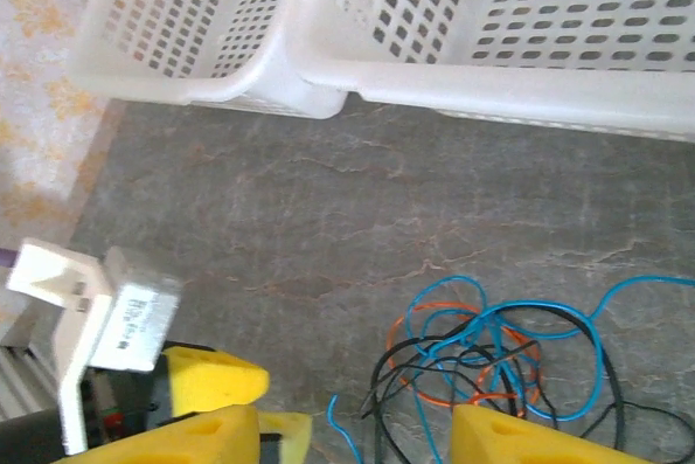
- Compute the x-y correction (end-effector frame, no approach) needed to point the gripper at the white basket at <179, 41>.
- 16.6 cm to the left / 6.6 cm up
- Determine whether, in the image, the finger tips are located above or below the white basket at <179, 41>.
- below
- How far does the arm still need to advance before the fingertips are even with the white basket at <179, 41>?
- 40.6 cm
